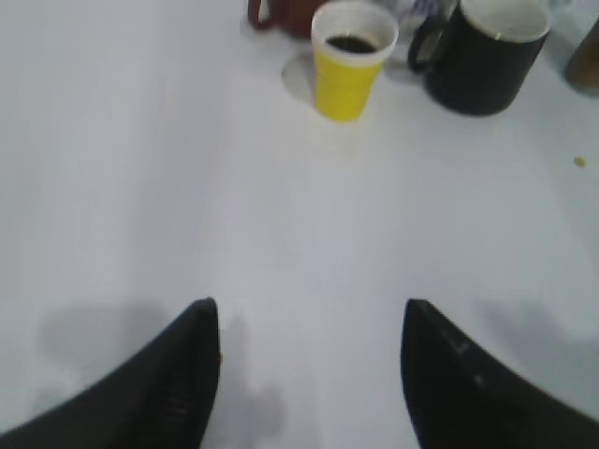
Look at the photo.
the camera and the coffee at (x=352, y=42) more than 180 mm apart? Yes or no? Yes
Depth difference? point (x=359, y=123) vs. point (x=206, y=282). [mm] 98 mm
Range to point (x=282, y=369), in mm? 303 mm
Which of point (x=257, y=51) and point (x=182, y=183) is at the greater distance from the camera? Point (x=257, y=51)
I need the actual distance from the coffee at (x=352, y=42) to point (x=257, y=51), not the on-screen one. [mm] 112 mm
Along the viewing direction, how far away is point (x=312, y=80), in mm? 456 mm
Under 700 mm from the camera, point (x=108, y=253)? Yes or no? Yes
